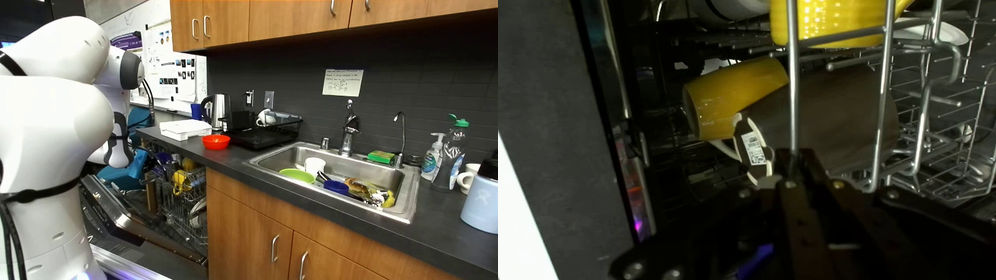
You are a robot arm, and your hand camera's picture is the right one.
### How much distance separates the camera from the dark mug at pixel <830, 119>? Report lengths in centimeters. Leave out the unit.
24.5

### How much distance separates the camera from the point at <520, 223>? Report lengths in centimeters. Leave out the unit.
17.9

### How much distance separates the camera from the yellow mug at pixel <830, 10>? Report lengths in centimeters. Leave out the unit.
20.8

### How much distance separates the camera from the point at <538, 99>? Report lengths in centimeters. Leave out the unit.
12.8

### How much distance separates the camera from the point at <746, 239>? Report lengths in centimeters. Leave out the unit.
12.1

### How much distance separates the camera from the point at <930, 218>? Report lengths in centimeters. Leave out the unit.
10.7

